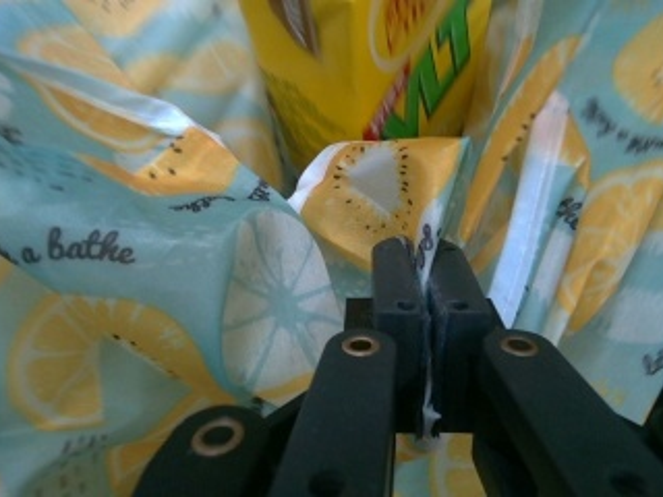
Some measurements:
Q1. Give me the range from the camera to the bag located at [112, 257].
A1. Somewhere near 129 millimetres.

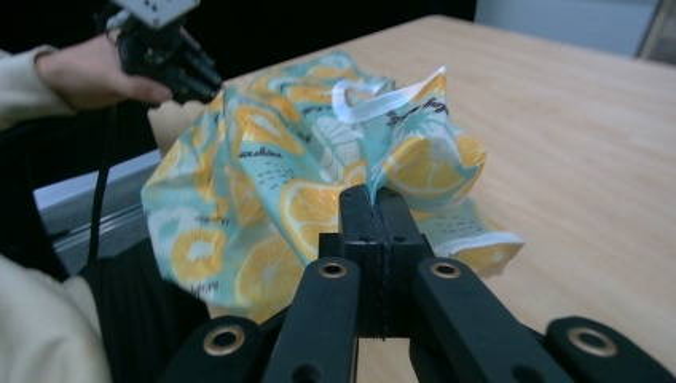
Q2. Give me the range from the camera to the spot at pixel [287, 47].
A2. Somewhere near 1179 millimetres.

